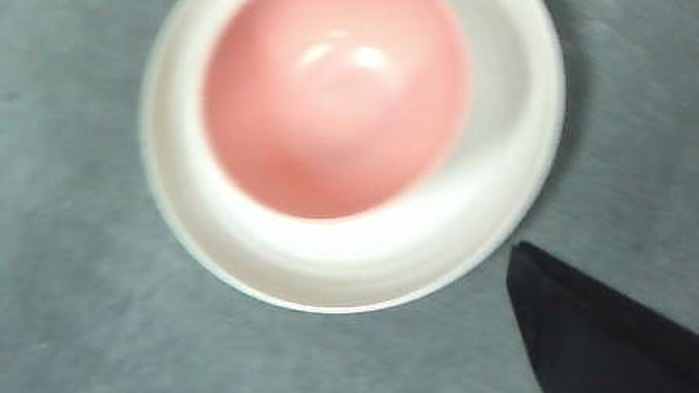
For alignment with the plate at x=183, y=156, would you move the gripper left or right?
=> left
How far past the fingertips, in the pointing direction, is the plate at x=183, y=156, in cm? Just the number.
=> 22.9
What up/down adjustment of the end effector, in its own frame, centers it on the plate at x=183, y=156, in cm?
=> down 9.0
